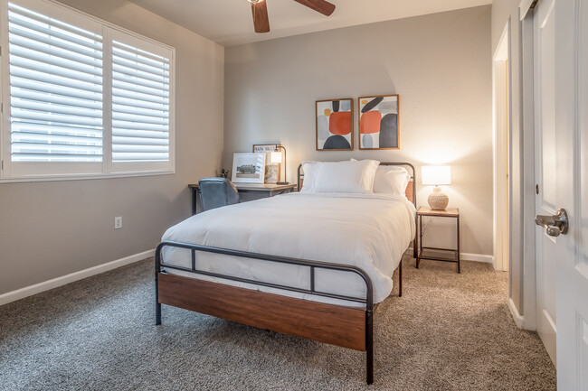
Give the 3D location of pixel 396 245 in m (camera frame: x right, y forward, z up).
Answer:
(0.66, 2.09, -0.32)

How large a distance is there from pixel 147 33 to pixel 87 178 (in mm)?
1772

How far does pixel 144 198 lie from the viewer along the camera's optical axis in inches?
146

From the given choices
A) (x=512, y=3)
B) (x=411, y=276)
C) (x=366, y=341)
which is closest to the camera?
(x=366, y=341)

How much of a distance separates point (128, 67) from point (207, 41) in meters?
1.46

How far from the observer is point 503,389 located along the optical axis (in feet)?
5.04

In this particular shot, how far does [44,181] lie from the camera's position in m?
2.78

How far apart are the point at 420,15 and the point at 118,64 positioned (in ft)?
10.9

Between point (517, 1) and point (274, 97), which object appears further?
point (274, 97)

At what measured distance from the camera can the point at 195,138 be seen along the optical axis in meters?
4.41

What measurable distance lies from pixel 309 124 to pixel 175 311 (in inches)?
113

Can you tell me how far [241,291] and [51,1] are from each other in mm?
2942

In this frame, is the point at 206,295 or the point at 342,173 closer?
the point at 206,295

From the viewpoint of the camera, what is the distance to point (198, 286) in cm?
196

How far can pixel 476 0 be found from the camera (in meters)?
3.37

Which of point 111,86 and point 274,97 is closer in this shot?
point 111,86

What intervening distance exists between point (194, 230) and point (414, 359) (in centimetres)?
148

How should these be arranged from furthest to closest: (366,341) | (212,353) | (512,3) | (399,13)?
1. (399,13)
2. (512,3)
3. (212,353)
4. (366,341)

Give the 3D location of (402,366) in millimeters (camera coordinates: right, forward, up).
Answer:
(571, 1723, -904)

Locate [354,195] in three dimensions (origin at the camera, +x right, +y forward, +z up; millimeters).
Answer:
(602, 3262, 0)

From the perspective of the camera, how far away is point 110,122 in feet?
10.7

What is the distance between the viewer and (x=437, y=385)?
1569mm

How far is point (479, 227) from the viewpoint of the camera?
3.61 metres
